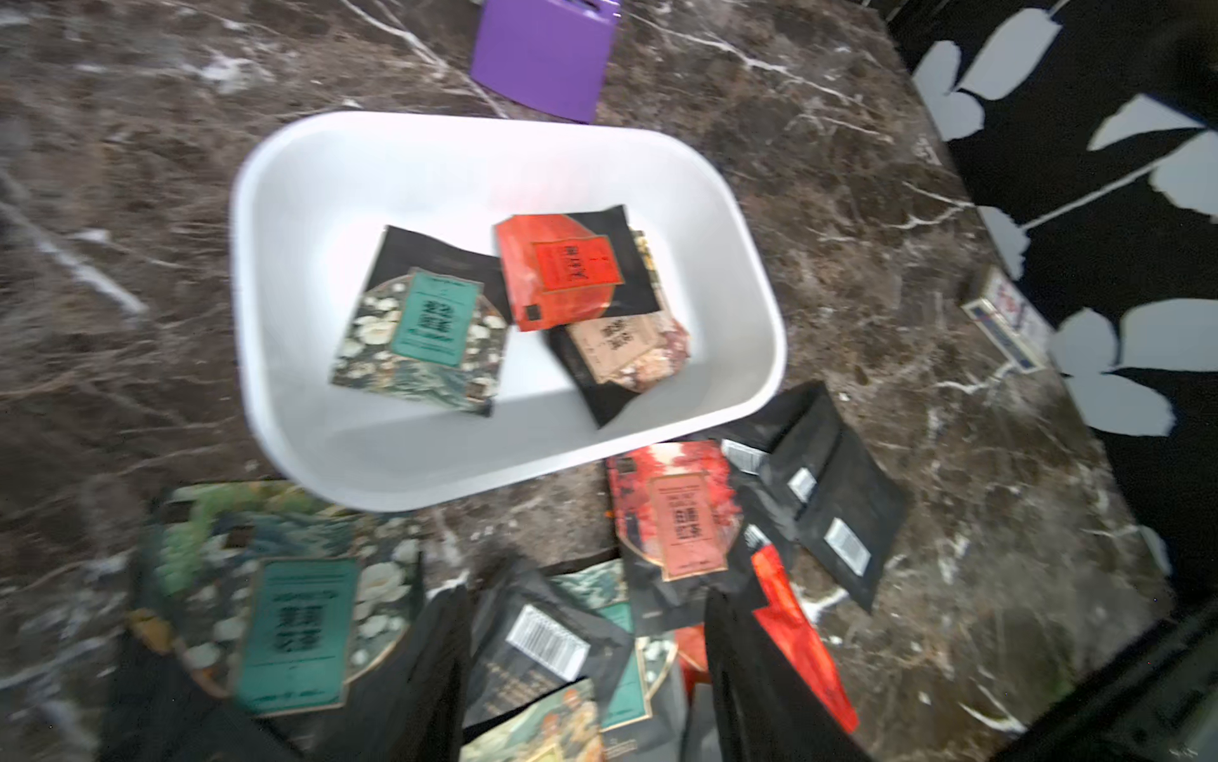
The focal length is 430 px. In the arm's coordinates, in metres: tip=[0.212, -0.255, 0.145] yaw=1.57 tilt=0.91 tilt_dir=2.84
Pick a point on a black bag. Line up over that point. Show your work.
Black bag: pixel (547, 636)
Where the gripper would land: (507, 583)
Error right in the image ≈ 0.020 m
Error up in the image ≈ -0.021 m
Image right, in the arm's axes = (cos(yaw), sin(yaw)) = (cos(1.57), sin(1.57)) = (0.001, 1.000)
Image up, in the arm's axes = (-sin(yaw), cos(yaw)) = (-1.000, 0.001)
Move = error right · image right + error up · image up = 0.020 · (0.001, 1.000) + (-0.021) · (-1.000, 0.001) = (0.021, 0.020) m
Target = tip + move = (0.212, -0.255) + (0.021, 0.020) = (0.233, -0.235) m
Length of the move = √(0.021² + 0.020²) = 0.029 m
Lined up before the move (within 0.02 m)? 0.029 ≥ 0.02, so no
